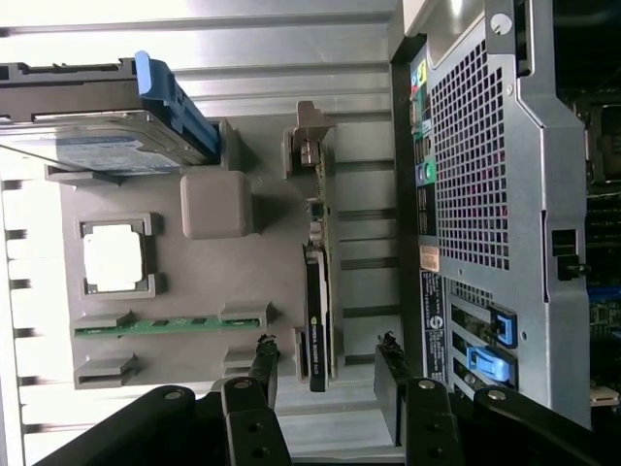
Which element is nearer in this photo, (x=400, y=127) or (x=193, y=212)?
(x=193, y=212)

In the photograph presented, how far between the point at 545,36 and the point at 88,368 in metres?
0.344

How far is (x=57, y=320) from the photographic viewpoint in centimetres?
30.9

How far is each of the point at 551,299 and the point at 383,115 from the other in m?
0.208

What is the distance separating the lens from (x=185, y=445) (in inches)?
3.69

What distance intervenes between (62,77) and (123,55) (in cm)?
18.0

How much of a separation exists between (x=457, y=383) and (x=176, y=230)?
24.8 centimetres

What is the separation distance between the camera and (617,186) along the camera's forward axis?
29.4 cm

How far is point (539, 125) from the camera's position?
0.145 metres

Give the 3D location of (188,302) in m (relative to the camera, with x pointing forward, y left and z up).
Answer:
(0.304, 0.096, -0.052)

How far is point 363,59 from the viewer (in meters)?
0.308

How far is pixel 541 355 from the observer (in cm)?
15.0

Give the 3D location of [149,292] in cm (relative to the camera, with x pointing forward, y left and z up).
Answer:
(29.0, 12.2, -4.2)

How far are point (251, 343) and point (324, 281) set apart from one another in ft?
0.364

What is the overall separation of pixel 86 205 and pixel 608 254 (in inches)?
16.30

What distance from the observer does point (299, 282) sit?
0.308 metres

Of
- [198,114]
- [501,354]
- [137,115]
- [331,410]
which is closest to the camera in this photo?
[137,115]

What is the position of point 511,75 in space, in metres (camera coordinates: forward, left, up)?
(0.160, -0.085, 0.069)

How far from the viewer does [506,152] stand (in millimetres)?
168

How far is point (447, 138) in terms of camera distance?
0.232 meters

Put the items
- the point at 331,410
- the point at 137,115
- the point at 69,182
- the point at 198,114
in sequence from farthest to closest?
the point at 331,410 > the point at 69,182 > the point at 198,114 > the point at 137,115

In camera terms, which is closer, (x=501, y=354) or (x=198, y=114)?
(x=501, y=354)

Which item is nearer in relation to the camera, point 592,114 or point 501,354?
point 501,354
